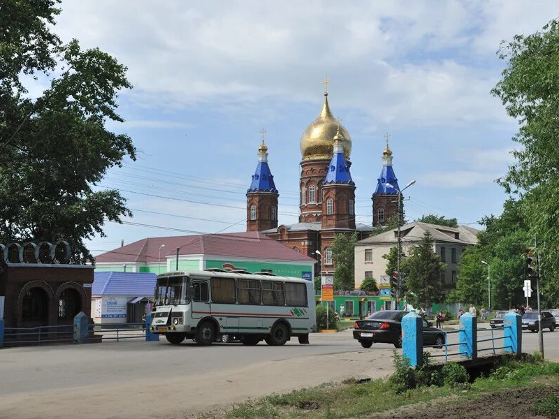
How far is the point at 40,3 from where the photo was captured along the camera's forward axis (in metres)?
26.0

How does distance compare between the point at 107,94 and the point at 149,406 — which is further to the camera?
the point at 107,94

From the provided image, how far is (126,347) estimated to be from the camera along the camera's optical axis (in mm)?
24907

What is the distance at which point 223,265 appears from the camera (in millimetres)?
62561

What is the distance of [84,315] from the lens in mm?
28059

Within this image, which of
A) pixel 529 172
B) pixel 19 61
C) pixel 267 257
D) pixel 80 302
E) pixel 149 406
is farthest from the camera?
pixel 267 257

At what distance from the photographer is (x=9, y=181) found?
33.9m

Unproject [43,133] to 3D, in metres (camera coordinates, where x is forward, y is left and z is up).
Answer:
(23.89, 7.81, 2.53)

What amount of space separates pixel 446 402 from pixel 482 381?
384cm

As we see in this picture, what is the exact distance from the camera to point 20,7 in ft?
76.7

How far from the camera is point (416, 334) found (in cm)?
1503

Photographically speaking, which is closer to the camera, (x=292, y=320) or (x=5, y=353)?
(x=5, y=353)

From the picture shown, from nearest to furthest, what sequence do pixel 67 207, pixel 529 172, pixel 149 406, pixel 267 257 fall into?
pixel 149 406 → pixel 529 172 → pixel 67 207 → pixel 267 257

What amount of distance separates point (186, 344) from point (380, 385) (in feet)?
42.1

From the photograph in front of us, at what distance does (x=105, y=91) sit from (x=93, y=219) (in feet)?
39.0

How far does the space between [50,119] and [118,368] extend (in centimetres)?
1008

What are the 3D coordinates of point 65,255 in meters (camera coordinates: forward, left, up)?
(30.92, 9.18, -1.99)

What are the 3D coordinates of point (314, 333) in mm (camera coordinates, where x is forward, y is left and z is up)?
(43540, -2140, -7520)

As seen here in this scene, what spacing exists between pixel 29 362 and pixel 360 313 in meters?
59.4

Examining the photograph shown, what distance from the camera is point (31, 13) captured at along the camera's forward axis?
23.9m

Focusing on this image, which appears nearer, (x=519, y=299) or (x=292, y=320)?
(x=292, y=320)

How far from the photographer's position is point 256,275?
2681cm

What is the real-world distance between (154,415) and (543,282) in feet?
56.1
